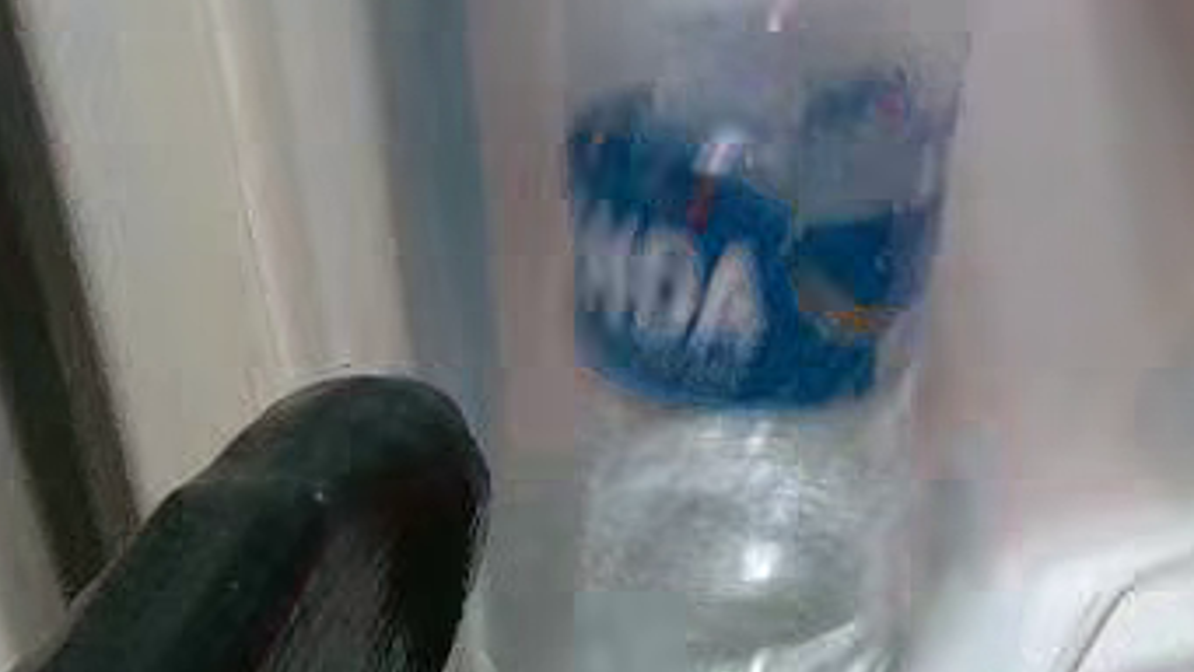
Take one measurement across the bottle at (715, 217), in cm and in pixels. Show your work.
Physical size ≈ 5.5 cm
Edges: (572, 217), (940, 217)
Apparent size = 940 - 572 = 368 px
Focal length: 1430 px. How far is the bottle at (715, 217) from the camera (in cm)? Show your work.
Distance = focal length × physical size / apparent size = 1430 × 5.5 / 368 = 21.4 cm
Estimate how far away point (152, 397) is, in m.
0.230
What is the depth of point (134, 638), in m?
0.065
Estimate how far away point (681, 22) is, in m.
0.201
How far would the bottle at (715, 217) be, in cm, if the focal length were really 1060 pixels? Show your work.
Distance = focal length × physical size / apparent size = 1060 × 5.5 / 368 = 15.8 cm
